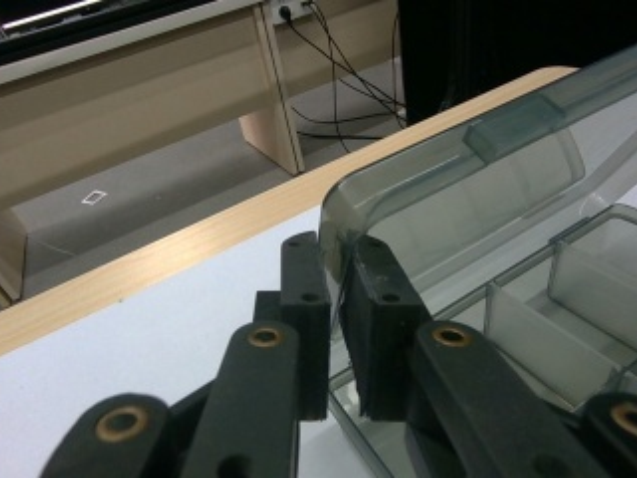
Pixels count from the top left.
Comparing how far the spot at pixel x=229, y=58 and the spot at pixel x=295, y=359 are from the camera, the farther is the spot at pixel x=229, y=58.
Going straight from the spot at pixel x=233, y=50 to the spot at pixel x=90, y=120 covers twenty inches.
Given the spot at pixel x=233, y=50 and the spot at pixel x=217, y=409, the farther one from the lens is the spot at pixel x=233, y=50.
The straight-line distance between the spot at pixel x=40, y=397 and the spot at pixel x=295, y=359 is eleven inches.
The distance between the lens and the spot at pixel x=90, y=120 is fifty-two inches.
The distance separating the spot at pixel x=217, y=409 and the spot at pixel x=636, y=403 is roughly two inches.
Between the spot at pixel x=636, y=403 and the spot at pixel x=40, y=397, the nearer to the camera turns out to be the spot at pixel x=636, y=403.
